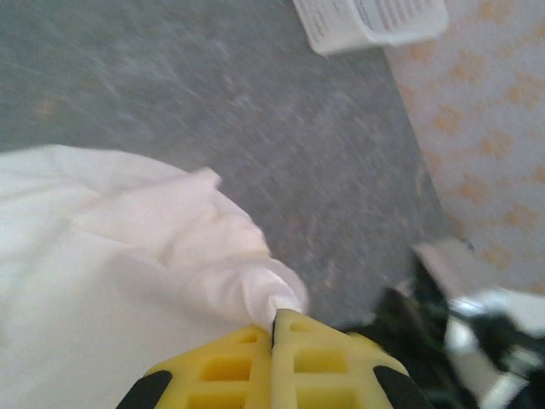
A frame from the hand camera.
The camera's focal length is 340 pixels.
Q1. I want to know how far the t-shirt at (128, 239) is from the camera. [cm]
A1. roughly 24.8 centimeters

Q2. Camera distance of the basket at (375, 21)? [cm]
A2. roughly 58.8 centimeters

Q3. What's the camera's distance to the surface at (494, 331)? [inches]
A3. roughly 5.4 inches

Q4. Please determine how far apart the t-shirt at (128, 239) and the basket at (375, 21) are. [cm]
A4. roughly 56.9 centimeters

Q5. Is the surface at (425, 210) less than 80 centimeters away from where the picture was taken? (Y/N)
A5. Y

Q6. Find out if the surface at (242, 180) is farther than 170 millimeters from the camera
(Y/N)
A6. Y

